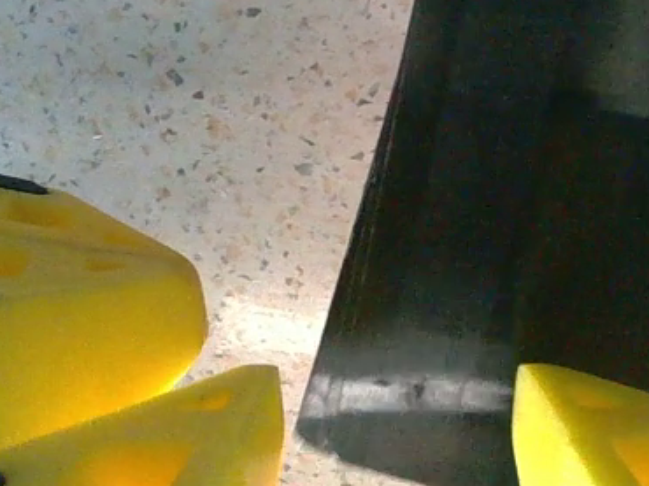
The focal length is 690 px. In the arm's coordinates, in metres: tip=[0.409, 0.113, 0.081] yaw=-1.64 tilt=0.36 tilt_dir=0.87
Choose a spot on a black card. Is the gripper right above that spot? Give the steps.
Black card: at (623, 99)
Going straight down, the gripper lands at: (409, 370)
Offset right in the picture ≈ 0.027 m
Offset up in the picture ≈ 0.040 m
Picture right, in the arm's axes = (cos(yaw), sin(yaw)) = (cos(-1.64), sin(-1.64)) = (-0.069, -0.998)
Picture up, in the arm's axes = (-sin(yaw), cos(yaw)) = (0.998, -0.069)
Move = offset right * picture right + offset up * picture up = 0.027 * (-0.069, -0.998) + 0.040 * (0.998, -0.069) = (0.038, -0.030) m
Target = tip + move = (0.409, 0.113) + (0.038, -0.030) = (0.447, 0.083) m
Distance to move = sqrt(0.038^2 + (-0.030)^2) = 0.048 m
Lined up (within 0.02 m)? 0.048 >= 0.02, so no
